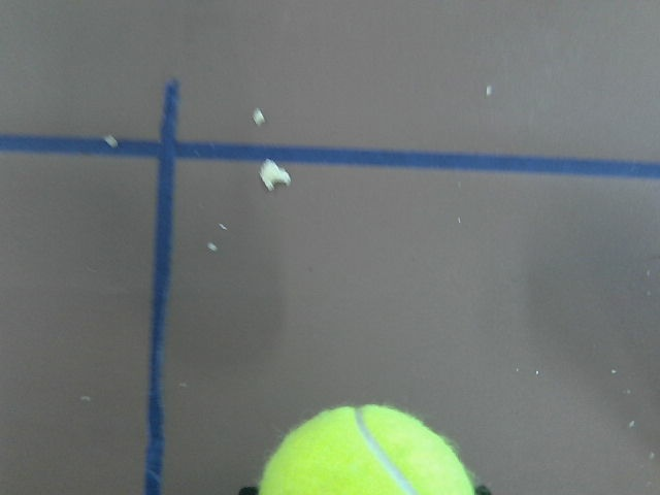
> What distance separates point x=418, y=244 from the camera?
Depth: 281 mm.
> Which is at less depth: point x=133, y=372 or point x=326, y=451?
The nearer one is point x=326, y=451.
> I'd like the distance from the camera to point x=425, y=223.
Roughly 282 mm.
